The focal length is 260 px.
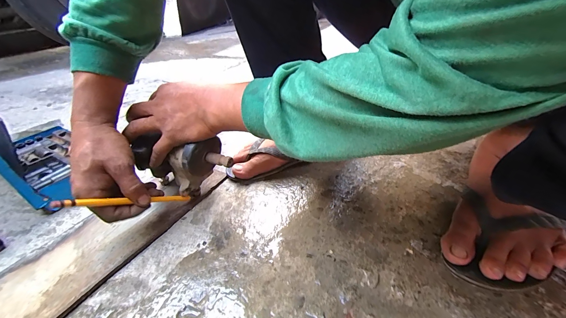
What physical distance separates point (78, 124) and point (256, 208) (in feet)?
0.82

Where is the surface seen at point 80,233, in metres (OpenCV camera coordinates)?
(-0.304, 0.111, 0.392)

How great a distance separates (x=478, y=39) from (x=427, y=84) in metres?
0.03

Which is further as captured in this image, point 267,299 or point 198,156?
point 198,156

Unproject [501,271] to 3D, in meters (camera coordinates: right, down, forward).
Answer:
(0.220, 0.113, 0.263)

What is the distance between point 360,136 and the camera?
0.576ft

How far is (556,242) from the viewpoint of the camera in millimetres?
276

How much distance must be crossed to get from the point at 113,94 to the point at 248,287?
0.28m

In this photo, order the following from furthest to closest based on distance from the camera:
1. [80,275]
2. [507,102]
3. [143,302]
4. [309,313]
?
[80,275] → [143,302] → [309,313] → [507,102]

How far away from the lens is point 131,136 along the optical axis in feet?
1.17

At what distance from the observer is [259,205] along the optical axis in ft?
1.34

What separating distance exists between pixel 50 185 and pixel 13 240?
0.310 ft

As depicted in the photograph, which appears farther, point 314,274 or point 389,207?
point 389,207

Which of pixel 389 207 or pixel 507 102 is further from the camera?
pixel 389 207

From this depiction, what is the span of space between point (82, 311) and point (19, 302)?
3.29 inches

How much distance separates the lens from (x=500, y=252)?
0.899ft

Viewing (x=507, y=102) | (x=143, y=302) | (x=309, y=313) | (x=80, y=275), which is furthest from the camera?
(x=80, y=275)

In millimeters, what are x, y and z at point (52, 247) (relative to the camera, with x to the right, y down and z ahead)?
(-330, 126, 375)

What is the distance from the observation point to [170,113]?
0.34m

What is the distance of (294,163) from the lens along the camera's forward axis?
19.09 inches

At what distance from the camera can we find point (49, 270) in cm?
34.0

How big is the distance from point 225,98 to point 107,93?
147 millimetres

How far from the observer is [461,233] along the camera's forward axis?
0.29 meters
